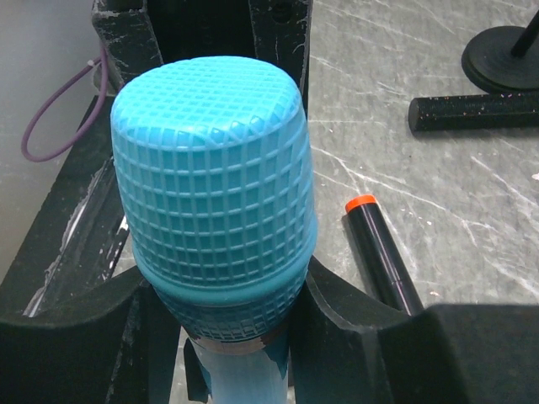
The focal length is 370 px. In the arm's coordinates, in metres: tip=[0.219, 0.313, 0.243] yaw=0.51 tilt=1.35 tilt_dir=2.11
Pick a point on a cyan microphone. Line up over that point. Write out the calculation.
Cyan microphone: at (213, 149)
Where the gripper would land: (234, 246)
Offset right in the picture ≈ 0.009 m, after correcting for the viewing angle (in raw pixels, the point is left of the landing spot)
Offset up in the picture ≈ -0.017 m, after correcting for the viewing angle (in raw pixels, the point is above the landing spot)
Picture right, in the arm's axes = (cos(yaw), sin(yaw)) = (cos(0.51), sin(0.51)) = (0.873, 0.488)
Picture up, in the arm's axes = (-sin(yaw), cos(yaw)) = (-0.488, 0.873)
Move = offset right × picture right + offset up × picture up = 0.009 × (0.873, 0.488) + (-0.017) × (-0.488, 0.873) = (0.016, -0.010) m
Target = tip + move = (0.219, 0.313) + (0.016, -0.010) = (0.235, 0.303) m
Length of the move = √(0.016² + (-0.010)²) = 0.019 m
Lined up already (within 0.02 m)? 0.019 < 0.02, so yes
